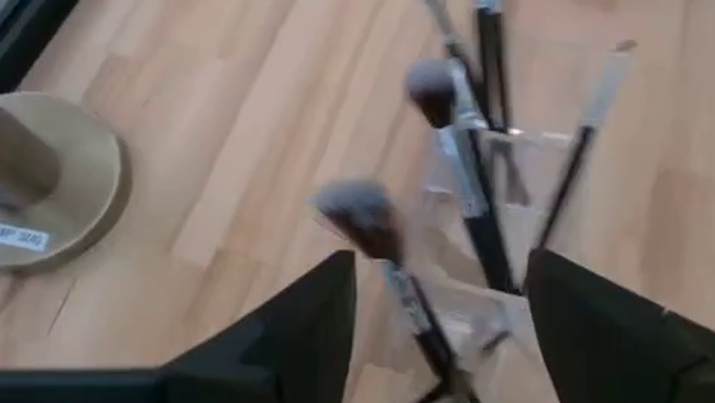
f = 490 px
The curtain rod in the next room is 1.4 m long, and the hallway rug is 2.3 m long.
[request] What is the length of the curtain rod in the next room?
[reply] 1.4 m
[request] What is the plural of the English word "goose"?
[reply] Geese
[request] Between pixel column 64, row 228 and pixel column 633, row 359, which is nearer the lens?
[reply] Pixel column 633, row 359 is closer to the camera.
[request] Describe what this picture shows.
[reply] A black gripper reaches over a wooden surface toward several dark-handled brushes standing in clear plastic, with a round tan base at the left.
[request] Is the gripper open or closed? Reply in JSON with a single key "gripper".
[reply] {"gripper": "open"}
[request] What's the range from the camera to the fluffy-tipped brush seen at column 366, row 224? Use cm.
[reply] Depth: 14.7 centimeters.
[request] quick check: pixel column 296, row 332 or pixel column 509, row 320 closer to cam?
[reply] It's pixel column 296, row 332.
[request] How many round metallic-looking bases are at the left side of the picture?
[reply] There is one round base at the left side.
